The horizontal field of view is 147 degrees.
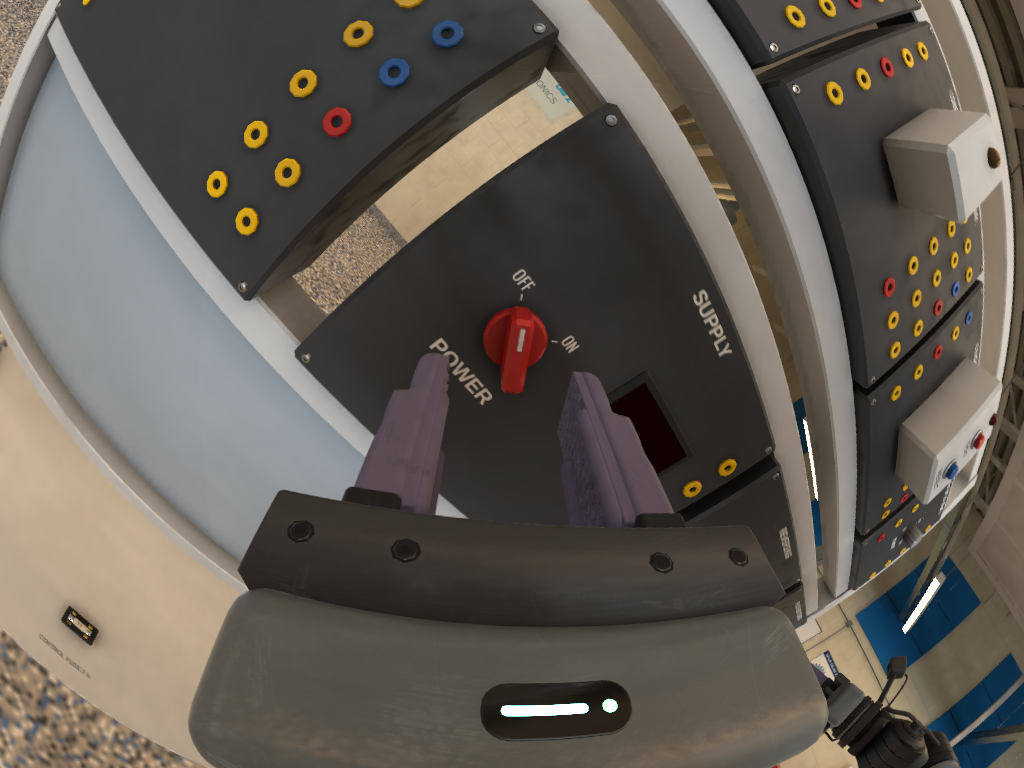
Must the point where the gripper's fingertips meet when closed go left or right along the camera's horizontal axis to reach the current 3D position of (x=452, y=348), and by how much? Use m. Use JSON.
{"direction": "left", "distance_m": 0.029}

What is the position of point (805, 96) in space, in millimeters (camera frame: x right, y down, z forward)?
(161, -158, 136)

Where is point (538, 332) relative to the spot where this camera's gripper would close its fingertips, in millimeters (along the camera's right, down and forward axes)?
(15, -29, 41)

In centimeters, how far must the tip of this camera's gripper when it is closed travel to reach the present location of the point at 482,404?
7.0

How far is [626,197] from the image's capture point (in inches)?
6.69

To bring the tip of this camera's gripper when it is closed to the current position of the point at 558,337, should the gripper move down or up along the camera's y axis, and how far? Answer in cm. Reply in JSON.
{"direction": "up", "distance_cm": 2.8}

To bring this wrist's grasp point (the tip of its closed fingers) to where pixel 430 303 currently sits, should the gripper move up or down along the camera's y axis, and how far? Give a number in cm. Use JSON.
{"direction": "up", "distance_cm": 4.4}

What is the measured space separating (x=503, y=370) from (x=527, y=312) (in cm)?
2.9

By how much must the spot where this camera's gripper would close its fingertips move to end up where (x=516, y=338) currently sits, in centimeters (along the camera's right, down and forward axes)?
(0.4, -2.4, 1.9)

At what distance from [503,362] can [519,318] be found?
0.028 meters

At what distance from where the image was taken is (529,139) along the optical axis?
4064 mm

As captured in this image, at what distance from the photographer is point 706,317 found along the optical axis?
20.0cm

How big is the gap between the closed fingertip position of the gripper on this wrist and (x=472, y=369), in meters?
0.062

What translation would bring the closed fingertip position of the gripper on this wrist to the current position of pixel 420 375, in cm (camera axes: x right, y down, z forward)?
(-2.8, -0.7, -2.6)

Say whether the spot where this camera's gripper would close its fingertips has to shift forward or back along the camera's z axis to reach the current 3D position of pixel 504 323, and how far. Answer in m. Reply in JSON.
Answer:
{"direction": "forward", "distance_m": 0.038}

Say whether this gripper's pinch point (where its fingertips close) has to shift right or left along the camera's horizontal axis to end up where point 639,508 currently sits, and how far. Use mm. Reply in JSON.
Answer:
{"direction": "right", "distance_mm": 32}

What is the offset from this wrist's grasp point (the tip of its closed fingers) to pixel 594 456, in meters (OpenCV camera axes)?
(0.024, 0.015, -0.048)

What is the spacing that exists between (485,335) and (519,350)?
28mm

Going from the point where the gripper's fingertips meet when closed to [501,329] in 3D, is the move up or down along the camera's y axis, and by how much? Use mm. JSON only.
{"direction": "up", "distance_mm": 31}

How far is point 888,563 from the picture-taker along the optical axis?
40.1cm
